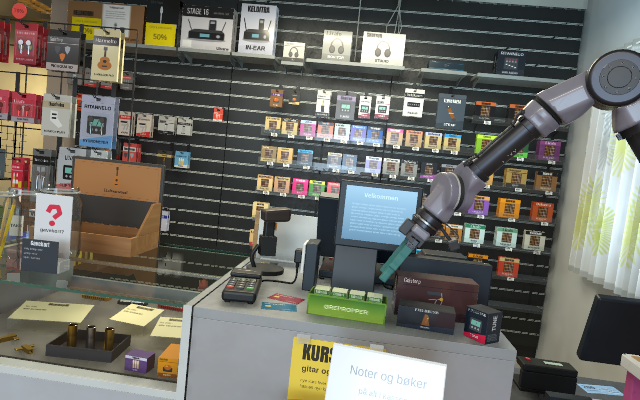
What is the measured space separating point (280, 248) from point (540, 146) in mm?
2318

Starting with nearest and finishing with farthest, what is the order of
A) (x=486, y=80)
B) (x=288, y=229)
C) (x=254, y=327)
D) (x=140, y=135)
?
1. (x=254, y=327)
2. (x=288, y=229)
3. (x=486, y=80)
4. (x=140, y=135)

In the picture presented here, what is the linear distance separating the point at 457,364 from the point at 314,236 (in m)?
0.74

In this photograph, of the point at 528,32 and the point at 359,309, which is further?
the point at 528,32

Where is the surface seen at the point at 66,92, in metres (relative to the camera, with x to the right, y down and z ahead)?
(-1.898, -0.805, 3.537)

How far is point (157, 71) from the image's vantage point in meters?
3.57

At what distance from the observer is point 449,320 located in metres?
1.08

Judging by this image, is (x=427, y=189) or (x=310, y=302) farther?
(x=427, y=189)

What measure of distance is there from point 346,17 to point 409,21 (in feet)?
1.48

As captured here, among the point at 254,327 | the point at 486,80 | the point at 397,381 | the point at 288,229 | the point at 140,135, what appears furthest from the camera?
the point at 140,135

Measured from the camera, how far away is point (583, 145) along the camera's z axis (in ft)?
10.07

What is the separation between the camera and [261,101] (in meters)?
3.51

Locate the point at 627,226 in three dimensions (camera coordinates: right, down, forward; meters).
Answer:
(1.468, 0.126, 2.255)

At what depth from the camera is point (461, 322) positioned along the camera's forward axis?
3.858 feet

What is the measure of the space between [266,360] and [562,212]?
285.6cm

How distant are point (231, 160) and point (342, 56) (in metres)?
1.12

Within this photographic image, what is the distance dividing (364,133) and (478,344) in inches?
95.62

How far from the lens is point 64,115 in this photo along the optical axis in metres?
1.97

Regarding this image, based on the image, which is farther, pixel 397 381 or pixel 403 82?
pixel 403 82

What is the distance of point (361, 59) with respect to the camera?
322.0 cm

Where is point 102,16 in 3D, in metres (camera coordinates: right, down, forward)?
(-1.556, -1.313, 3.380)

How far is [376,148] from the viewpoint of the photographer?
3443mm

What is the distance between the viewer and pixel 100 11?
3.38 meters
